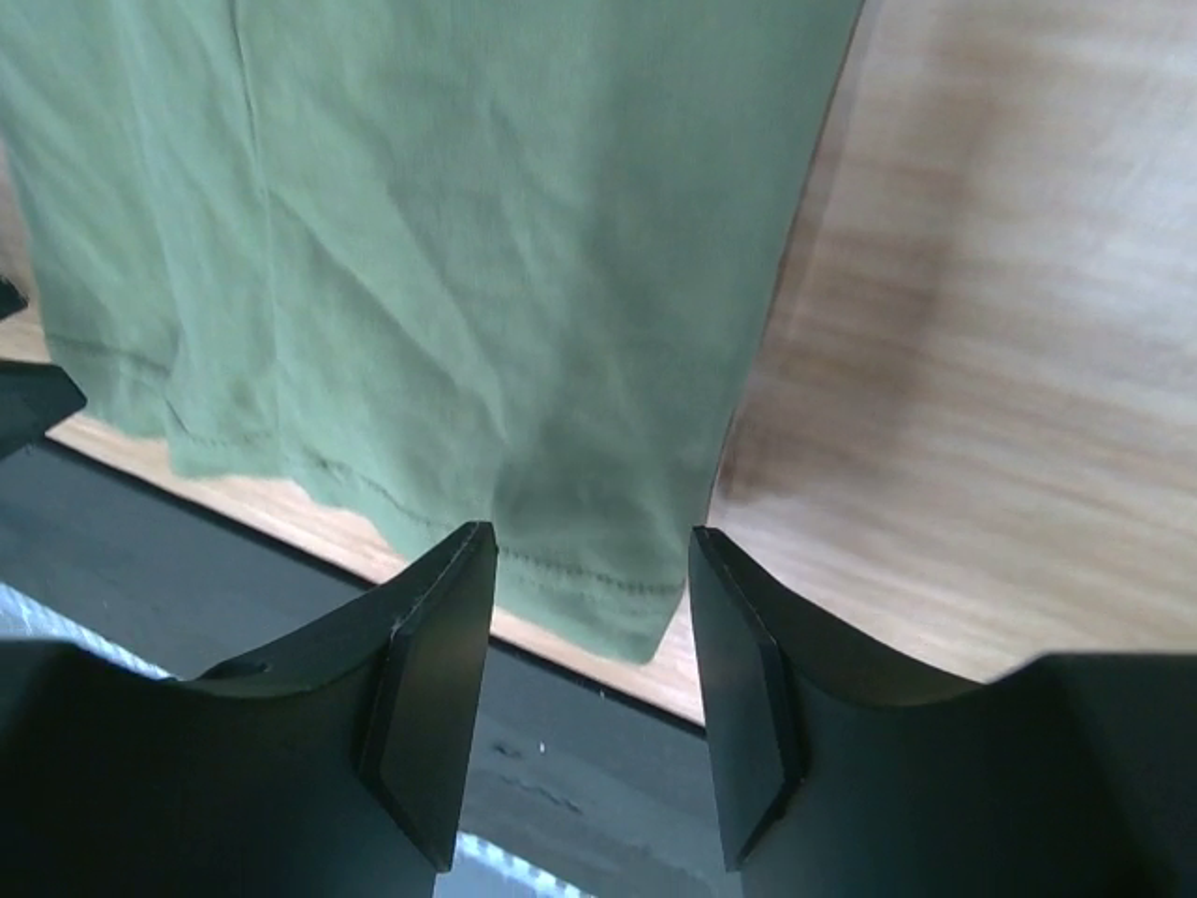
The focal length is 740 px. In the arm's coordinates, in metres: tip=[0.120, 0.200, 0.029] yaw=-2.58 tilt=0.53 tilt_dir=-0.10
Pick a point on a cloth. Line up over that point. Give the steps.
Cloth: pixel (425, 260)
Going straight down, the gripper lands at: (609, 507)
Gap right in the picture ~ -0.041 m
Gap up in the picture ~ 0.048 m
Picture right, in the arm's axes = (cos(yaw), sin(yaw)) = (cos(-2.58), sin(-2.58)) = (-0.846, -0.533)
Picture up, in the arm's axes = (-sin(yaw), cos(yaw)) = (0.533, -0.846)
Move = gap right * picture right + gap up * picture up = -0.041 * (-0.846, -0.533) + 0.048 * (0.533, -0.846) = (0.060, -0.019) m
Goal = tip + move = (0.120, 0.200) + (0.060, -0.019) = (0.180, 0.181) m
Length of the move = sqrt(0.060**2 + (-0.019)**2) = 0.063 m
Lined up already (within 0.02 m)? 0.063 >= 0.02, so no
